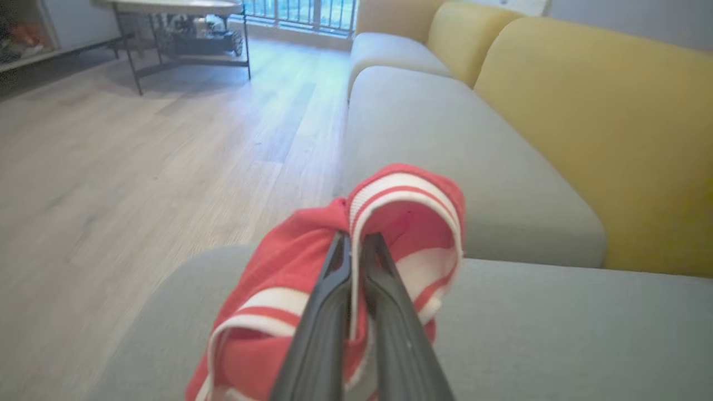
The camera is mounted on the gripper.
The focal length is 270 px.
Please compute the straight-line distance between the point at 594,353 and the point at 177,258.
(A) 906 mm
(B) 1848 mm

A

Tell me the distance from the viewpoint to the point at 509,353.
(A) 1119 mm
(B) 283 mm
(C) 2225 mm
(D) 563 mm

B

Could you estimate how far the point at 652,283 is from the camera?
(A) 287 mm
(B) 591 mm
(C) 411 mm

C

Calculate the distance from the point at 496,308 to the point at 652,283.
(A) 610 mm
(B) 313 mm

B

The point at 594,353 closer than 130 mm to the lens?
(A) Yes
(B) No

B

